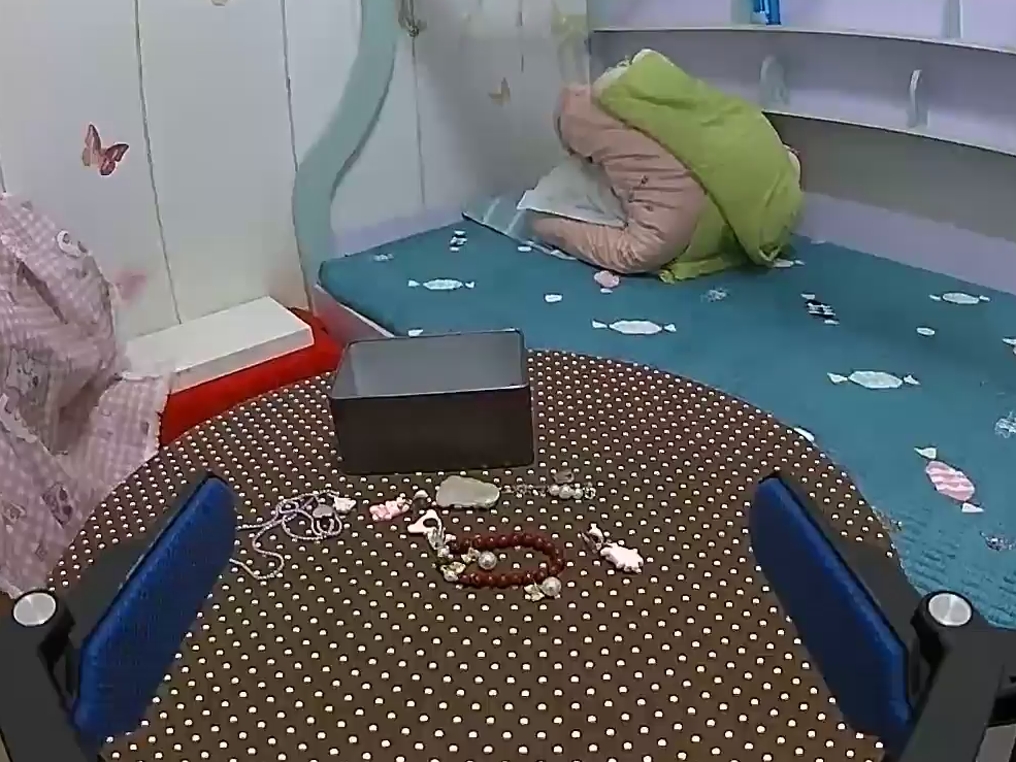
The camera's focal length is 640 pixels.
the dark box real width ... 0.141 meters
